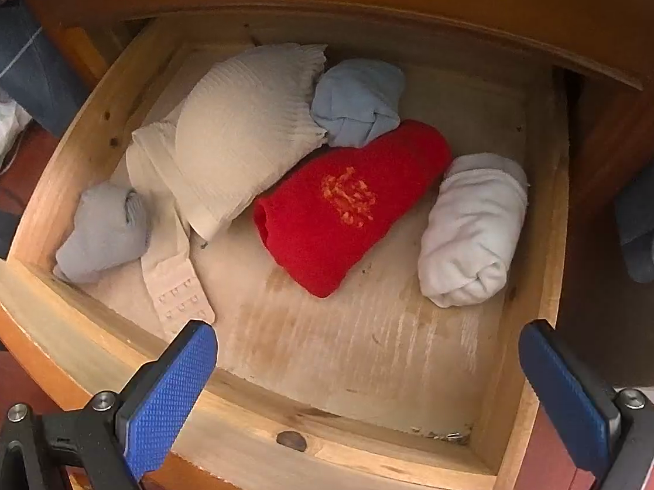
Prompt: To tow the white roll @ (472, 230) toward the nearer side edge of the picture, do you pull it left?
A. yes B. no
Response: B

Prompt: If x runs from the photo's left edge rightward, is the white roll @ (472, 230)'s x minus the grey-blue knotted roll @ (359, 102)'s x negative?
A. no B. yes
Response: A

